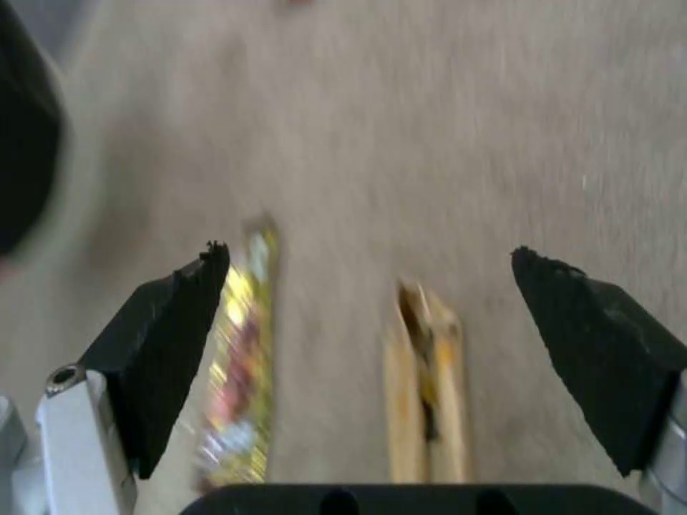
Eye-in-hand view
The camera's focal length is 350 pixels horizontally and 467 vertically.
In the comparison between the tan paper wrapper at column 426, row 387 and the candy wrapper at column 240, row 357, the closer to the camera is the tan paper wrapper.
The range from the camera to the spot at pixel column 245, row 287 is 378 mm.
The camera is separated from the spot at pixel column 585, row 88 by 332 mm.
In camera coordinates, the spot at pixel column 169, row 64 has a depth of 536 mm.
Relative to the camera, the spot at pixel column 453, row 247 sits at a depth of 334 mm.
